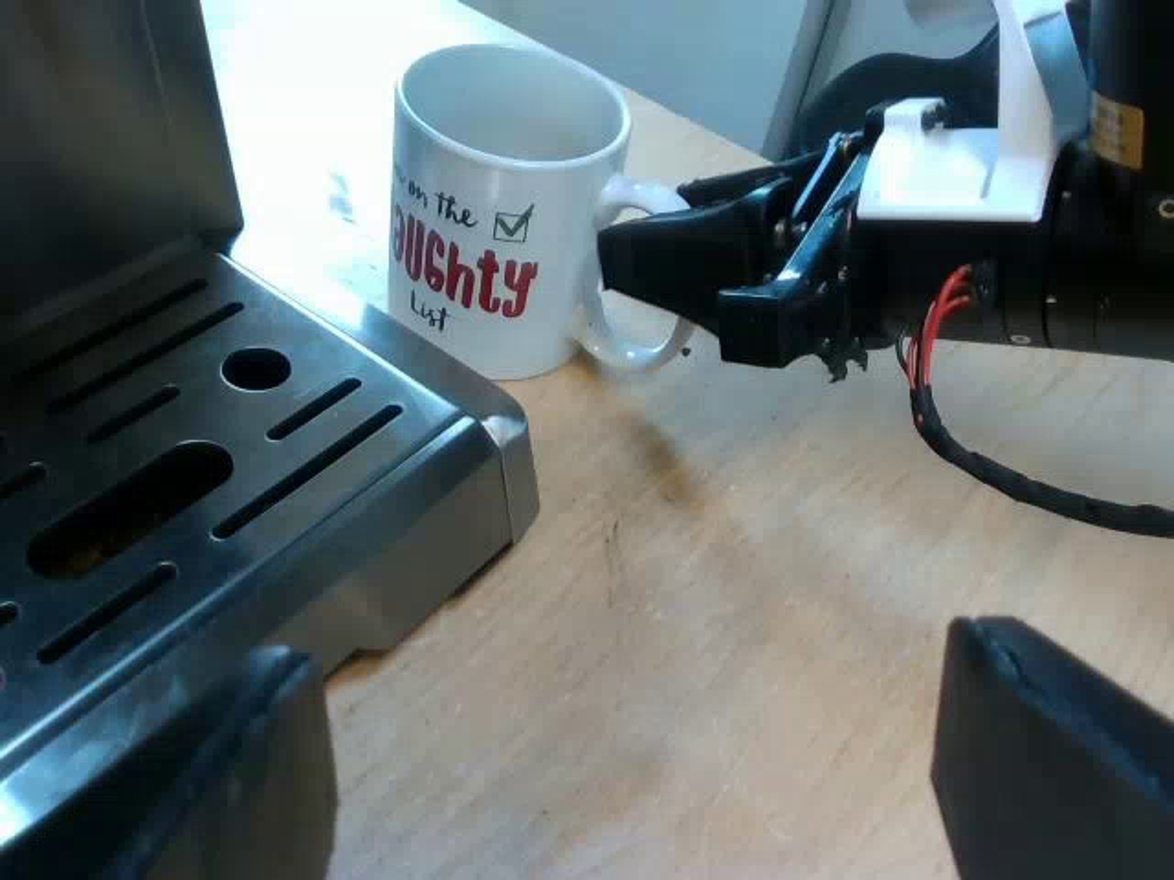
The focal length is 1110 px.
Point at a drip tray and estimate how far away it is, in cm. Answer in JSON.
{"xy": [239, 475], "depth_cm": 29.0}
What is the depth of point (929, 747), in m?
0.340
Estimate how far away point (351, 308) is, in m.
0.351
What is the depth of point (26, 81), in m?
0.279
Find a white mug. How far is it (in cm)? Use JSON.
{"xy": [510, 132], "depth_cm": 42.1}
